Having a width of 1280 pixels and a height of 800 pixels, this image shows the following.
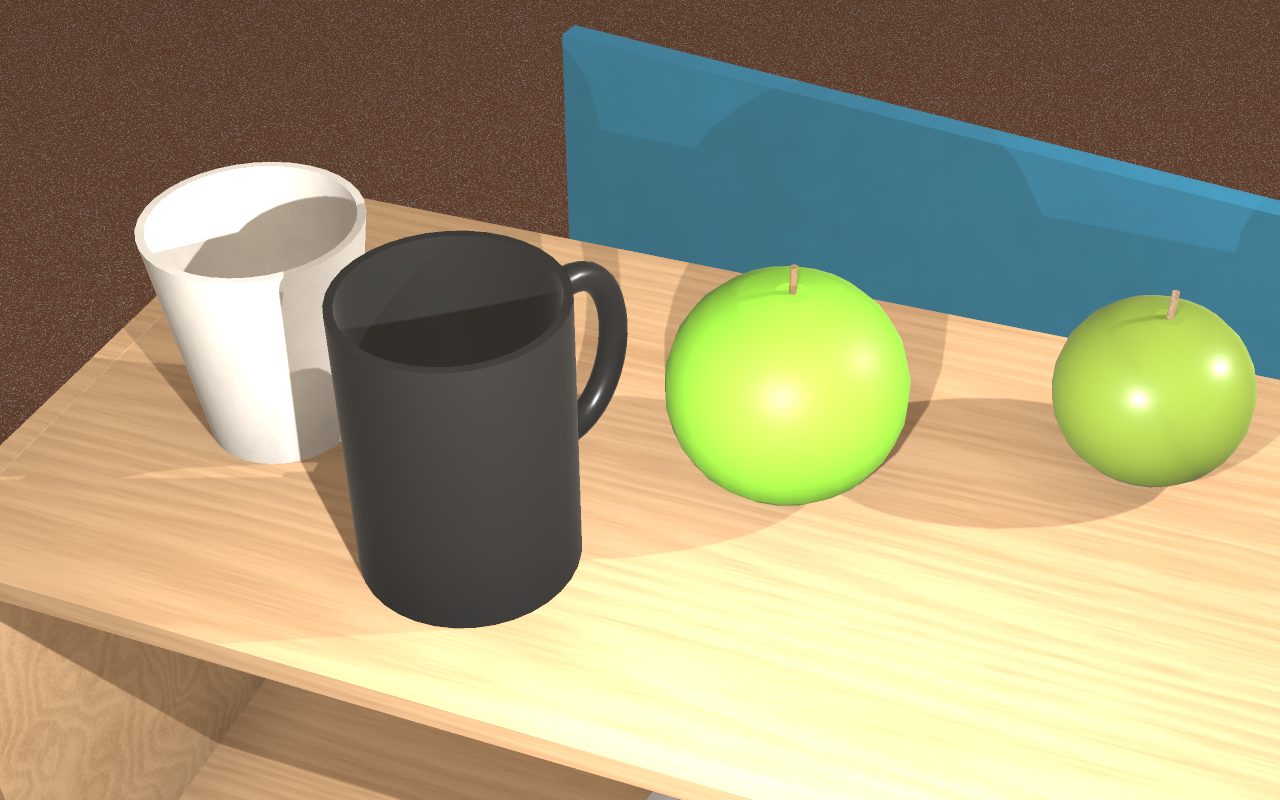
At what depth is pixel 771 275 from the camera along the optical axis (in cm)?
54.9

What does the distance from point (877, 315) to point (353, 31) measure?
3387 millimetres

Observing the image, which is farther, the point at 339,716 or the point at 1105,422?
the point at 339,716

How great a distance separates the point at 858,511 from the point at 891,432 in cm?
3.9

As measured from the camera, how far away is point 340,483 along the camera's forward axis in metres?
0.581

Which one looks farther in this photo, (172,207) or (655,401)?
(655,401)

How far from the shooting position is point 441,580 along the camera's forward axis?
51.3cm

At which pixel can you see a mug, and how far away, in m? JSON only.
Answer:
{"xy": [471, 434], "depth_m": 0.478}

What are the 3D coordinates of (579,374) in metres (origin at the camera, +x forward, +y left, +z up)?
(0.631, 0.023, 0.010)

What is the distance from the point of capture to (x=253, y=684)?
80.6 centimetres

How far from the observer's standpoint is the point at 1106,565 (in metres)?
0.548

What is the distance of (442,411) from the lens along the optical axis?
0.471 meters

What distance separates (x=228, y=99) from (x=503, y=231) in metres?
2.957

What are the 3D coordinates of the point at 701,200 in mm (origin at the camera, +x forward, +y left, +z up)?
(1356, -51, 164)

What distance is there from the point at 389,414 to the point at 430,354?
0.235 feet

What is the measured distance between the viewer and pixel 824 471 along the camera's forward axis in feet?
1.749

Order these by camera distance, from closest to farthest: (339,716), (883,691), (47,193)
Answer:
1. (883,691)
2. (339,716)
3. (47,193)

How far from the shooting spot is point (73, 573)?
54.6 centimetres
